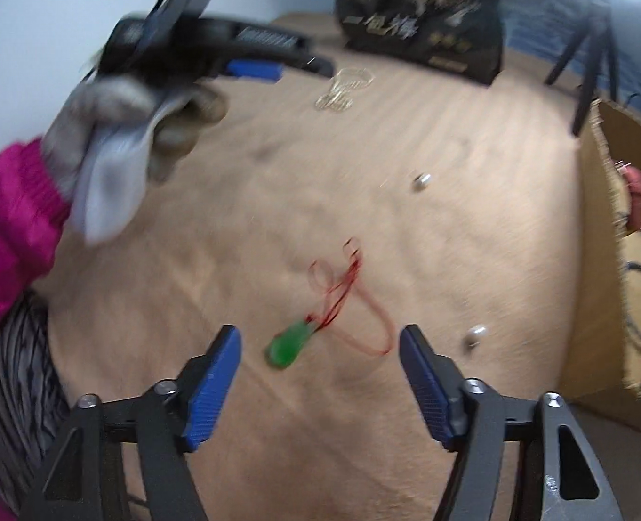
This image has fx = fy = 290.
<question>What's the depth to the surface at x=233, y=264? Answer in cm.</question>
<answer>19.3 centimeters</answer>
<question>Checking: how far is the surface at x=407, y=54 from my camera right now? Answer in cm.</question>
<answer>29.8 centimeters</answer>
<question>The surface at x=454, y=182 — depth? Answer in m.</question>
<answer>0.193 meters</answer>
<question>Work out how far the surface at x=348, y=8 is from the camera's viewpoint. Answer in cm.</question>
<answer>29.3 centimeters</answer>
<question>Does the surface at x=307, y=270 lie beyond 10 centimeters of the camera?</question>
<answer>yes</answer>
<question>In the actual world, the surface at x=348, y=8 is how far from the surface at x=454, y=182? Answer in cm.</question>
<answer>32.0 centimeters</answer>
